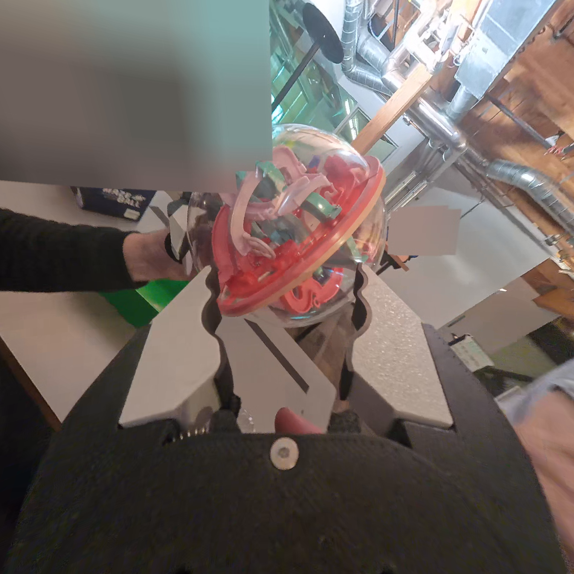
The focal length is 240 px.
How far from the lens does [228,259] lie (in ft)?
0.465

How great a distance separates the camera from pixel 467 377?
2.74 inches

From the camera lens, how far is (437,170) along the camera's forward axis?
3.464 meters

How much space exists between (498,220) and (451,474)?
5.397 meters

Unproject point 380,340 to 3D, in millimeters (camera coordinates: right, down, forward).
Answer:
(32, 18, 82)

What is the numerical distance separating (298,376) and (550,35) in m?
3.656

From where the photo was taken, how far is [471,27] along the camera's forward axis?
1708 mm

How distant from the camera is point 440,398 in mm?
64

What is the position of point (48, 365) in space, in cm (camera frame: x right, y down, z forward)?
(-42.0, 13.9, 42.4)

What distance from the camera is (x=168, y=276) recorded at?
329 millimetres

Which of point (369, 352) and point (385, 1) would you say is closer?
point (369, 352)

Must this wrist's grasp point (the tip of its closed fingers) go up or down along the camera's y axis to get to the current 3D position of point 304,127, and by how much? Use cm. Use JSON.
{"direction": "up", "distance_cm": 8.3}

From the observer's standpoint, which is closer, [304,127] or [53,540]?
[53,540]

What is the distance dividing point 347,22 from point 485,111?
208.5 cm

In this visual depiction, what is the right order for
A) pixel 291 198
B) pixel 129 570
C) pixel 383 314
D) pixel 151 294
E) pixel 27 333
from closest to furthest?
pixel 129 570
pixel 383 314
pixel 291 198
pixel 27 333
pixel 151 294

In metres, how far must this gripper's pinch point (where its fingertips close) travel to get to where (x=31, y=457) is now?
0.491

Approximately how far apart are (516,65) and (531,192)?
123.6 cm

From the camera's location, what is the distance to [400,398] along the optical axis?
0.210 ft

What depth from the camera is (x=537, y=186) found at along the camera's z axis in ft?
8.422

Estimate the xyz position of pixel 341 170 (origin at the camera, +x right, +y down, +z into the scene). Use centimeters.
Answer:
(3.1, -6.6, 13.6)

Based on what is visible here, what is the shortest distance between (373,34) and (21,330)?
15.613ft

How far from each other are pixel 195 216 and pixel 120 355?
0.107 meters

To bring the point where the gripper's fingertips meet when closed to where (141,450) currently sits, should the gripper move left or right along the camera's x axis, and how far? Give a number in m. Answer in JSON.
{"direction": "left", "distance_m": 0.033}

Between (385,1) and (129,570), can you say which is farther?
(385,1)

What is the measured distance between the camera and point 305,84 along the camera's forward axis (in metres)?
4.010

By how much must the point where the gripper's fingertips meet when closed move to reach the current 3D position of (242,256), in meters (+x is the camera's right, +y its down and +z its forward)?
(-0.026, -0.002, -0.014)

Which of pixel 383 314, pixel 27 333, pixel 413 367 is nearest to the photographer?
pixel 413 367
